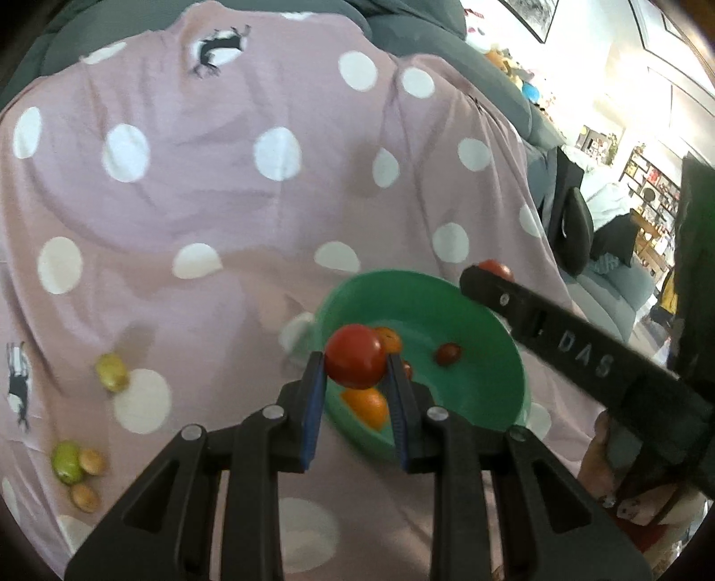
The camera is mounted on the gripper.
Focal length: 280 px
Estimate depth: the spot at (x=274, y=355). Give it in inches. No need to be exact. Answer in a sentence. The depth is 9 inches.
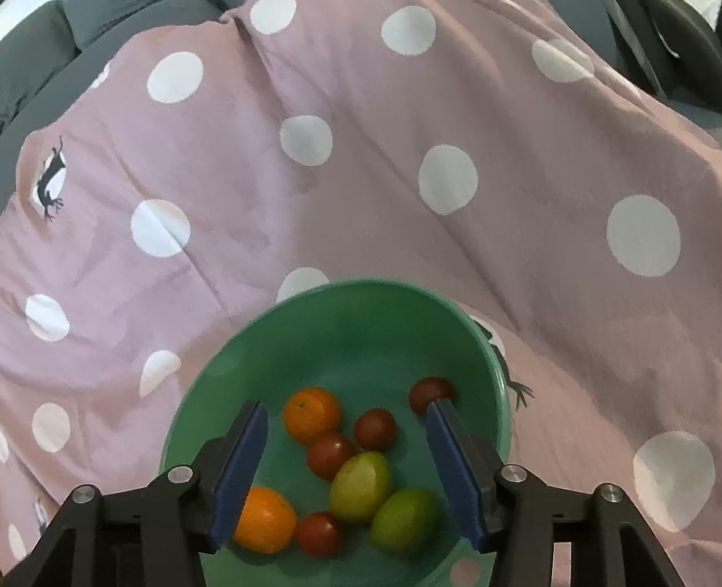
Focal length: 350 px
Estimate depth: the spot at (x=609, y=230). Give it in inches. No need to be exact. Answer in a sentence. The depth is 9 inches.
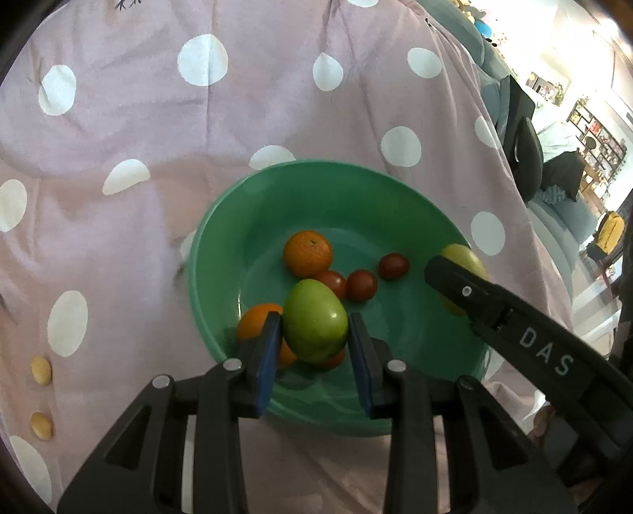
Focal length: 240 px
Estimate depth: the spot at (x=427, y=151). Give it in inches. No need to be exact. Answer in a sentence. The depth is 13 inches.
